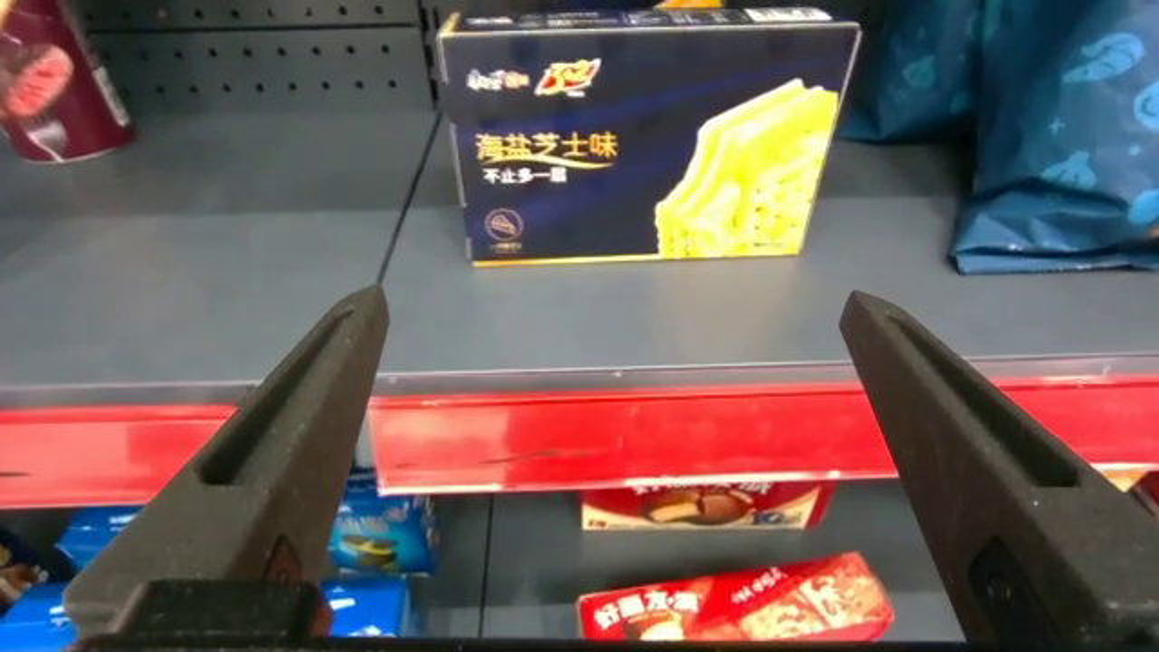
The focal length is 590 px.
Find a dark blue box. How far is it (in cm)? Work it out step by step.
Pixel: (645, 134)
Opposite edges: (452, 140), (834, 128)
Size in pixels = sqrt((834 - 452)^2 + (140 - 128)^2) = 382 px
Actual size: about 16.5 cm
Depth = focal length * actual size / size in pixels = 590 * 16.5 / 382 = 25.5 cm
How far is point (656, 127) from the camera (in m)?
0.253
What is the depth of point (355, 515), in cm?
53.2
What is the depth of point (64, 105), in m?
0.370
